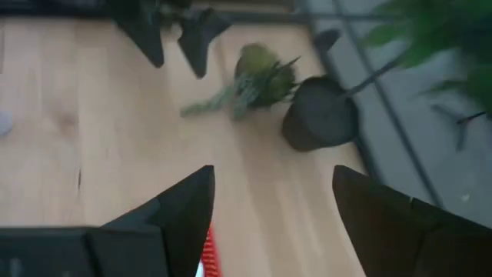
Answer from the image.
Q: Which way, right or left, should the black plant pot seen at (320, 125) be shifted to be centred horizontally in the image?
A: left
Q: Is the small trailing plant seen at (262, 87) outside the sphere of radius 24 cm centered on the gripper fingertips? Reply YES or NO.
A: YES
